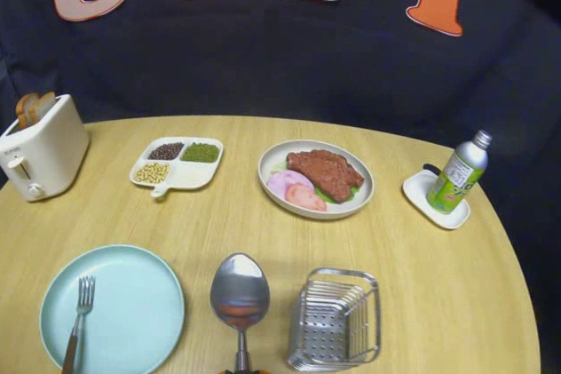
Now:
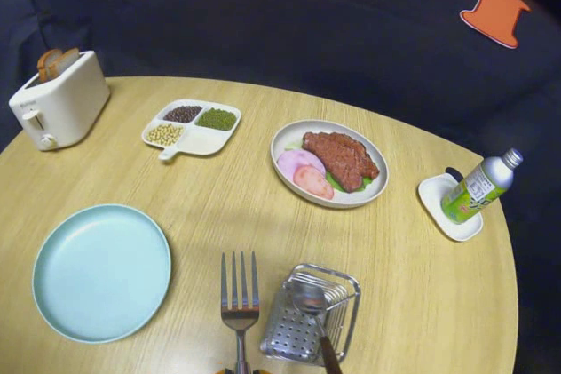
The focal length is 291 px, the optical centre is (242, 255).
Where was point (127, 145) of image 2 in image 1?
[116, 187]
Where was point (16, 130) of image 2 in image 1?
[0, 182]
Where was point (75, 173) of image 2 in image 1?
[67, 221]
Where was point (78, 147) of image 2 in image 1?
[66, 194]
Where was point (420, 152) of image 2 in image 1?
[397, 155]
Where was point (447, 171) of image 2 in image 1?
[425, 167]
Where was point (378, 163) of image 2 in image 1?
[361, 171]
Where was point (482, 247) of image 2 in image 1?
[475, 230]
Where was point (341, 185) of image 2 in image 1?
[331, 197]
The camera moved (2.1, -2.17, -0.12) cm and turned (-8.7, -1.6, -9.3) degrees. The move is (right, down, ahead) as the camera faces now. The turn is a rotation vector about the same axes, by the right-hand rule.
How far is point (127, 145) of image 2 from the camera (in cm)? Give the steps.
Match in image 1: (116, 187)
Lens distortion: too large to triangulate
Depth by eye: about 45.7 cm
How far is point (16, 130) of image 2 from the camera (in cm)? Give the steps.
Match in image 1: (0, 182)
Lens distortion: too large to triangulate
Depth by eye: about 60.6 cm
